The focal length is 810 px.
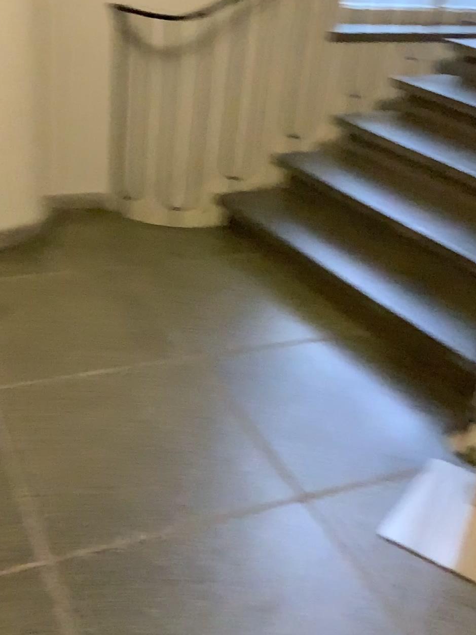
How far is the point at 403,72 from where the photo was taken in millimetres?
4190

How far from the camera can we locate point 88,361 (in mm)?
2585

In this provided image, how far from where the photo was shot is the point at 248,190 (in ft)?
12.7

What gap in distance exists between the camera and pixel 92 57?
3.47 metres

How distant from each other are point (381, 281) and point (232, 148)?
135 centimetres

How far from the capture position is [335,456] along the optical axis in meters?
2.30

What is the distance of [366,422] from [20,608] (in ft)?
3.90

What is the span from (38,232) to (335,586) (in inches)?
84.6

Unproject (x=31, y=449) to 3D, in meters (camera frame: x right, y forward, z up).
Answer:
(-0.56, 2.16, -0.36)

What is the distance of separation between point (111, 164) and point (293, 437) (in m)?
1.91

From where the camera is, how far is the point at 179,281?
10.4 feet

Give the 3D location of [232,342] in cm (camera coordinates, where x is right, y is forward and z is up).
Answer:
(-2, 280, -9)

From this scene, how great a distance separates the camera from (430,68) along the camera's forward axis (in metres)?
4.11

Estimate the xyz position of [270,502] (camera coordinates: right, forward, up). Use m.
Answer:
(0.08, 2.09, -0.48)

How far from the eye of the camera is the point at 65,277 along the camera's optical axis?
3098 mm

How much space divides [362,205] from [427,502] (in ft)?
4.89

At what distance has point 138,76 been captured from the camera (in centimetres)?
362

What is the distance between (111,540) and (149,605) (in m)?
0.21
